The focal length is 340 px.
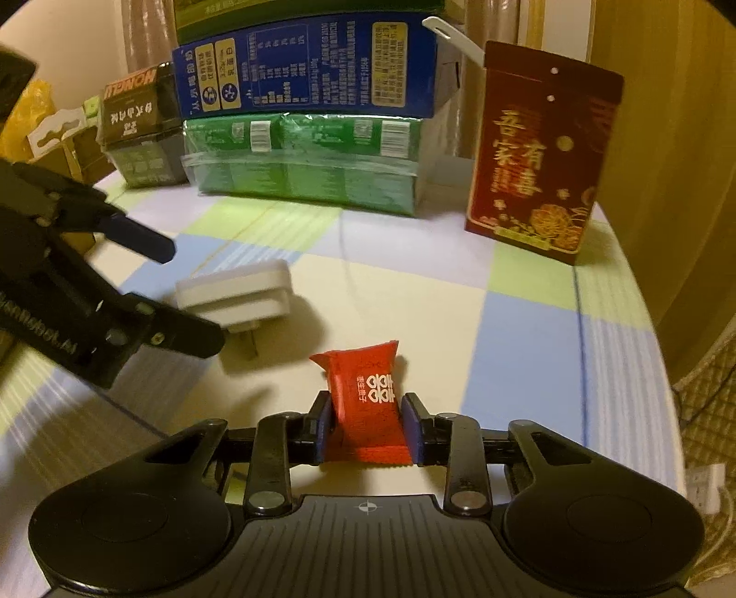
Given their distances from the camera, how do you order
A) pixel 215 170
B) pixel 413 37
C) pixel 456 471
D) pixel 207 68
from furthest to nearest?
1. pixel 215 170
2. pixel 207 68
3. pixel 413 37
4. pixel 456 471

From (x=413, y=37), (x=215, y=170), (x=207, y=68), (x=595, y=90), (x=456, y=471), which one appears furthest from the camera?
(x=215, y=170)

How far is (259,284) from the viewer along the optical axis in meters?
0.17

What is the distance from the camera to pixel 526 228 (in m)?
0.26

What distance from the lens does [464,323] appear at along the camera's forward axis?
21.9cm

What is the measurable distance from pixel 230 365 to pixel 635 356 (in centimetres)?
27.6

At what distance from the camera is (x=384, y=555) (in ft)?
0.15

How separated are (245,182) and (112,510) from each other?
0.35 metres

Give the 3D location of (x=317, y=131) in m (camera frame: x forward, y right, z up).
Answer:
(0.272, -0.044, 0.166)

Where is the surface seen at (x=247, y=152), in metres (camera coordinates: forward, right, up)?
(0.304, -0.120, 0.168)

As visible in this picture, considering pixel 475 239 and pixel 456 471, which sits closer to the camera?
pixel 456 471

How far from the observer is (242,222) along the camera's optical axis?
314mm

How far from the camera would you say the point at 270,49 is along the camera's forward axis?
0.23m

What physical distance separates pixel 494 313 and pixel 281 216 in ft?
0.71

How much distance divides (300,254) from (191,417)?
15.5 centimetres

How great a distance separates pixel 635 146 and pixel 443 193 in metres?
0.31

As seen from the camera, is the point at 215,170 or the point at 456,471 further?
the point at 215,170

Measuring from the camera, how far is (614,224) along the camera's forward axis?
1.368 feet

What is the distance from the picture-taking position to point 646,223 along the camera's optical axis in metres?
0.39

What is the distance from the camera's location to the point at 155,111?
306 mm

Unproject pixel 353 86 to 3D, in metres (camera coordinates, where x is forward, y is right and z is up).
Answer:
(0.239, -0.011, 0.193)

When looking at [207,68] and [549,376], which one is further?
[207,68]

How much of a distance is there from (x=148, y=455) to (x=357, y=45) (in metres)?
0.29
